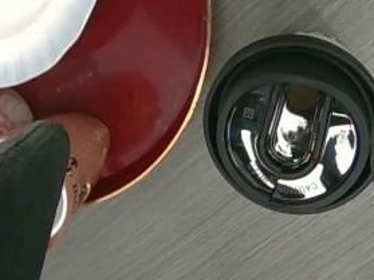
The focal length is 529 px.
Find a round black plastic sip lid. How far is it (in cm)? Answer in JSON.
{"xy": [295, 124], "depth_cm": 24.0}
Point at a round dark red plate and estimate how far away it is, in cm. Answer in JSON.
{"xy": [155, 12], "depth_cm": 36.8}
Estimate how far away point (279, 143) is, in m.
0.244
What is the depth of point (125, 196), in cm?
41.1
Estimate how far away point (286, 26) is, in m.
0.354
